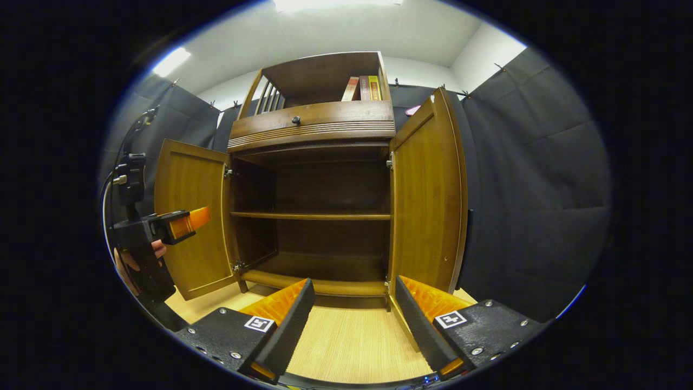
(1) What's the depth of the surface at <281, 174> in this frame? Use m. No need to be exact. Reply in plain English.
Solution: I'd estimate 0.92 metres.
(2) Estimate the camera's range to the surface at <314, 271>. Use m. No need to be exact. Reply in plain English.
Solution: The surface at <314, 271> sits about 0.69 metres away.
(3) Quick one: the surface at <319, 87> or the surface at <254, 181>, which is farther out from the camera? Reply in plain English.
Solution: The surface at <319, 87>, it's more distant.
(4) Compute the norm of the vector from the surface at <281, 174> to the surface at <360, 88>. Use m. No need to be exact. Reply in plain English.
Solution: 0.66 metres
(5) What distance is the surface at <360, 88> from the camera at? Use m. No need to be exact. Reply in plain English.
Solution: Close to 0.63 metres.
